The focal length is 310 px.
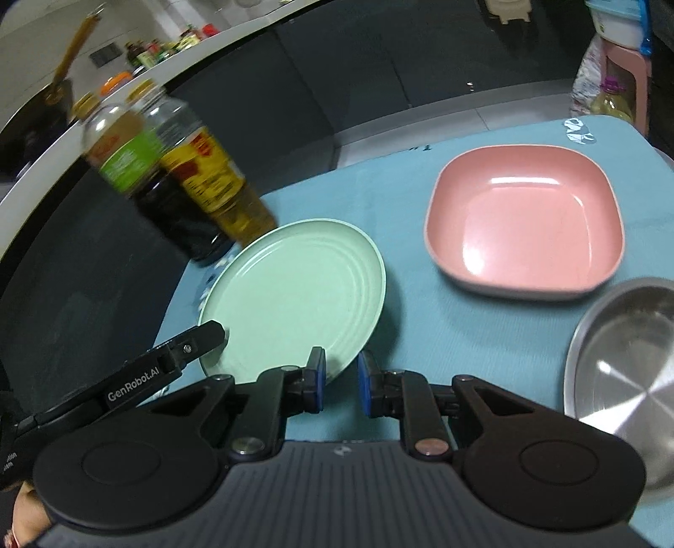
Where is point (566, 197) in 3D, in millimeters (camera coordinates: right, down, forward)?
(172, -63, 186)

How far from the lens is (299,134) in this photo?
3.446 feet

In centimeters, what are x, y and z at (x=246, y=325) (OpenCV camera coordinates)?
(-6.1, 2.9, 19.7)

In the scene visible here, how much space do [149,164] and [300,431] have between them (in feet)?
0.933

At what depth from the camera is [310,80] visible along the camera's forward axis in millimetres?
1154

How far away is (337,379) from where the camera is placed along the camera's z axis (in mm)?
198

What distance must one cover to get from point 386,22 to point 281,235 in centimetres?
121.4

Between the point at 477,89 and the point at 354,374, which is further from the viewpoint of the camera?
the point at 477,89

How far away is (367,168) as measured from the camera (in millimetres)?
328

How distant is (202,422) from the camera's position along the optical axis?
62mm

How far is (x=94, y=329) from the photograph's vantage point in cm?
34.2

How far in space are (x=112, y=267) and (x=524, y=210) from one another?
1.705 feet

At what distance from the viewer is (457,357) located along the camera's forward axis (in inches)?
6.82

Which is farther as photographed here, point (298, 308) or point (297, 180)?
point (297, 180)

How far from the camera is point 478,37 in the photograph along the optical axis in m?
0.879

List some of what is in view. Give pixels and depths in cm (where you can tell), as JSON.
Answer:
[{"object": "square pink dish", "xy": [527, 236], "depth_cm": 19.2}, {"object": "steel bowl", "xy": [624, 337]}]

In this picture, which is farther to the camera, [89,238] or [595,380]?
[89,238]

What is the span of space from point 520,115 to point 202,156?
52.26 inches
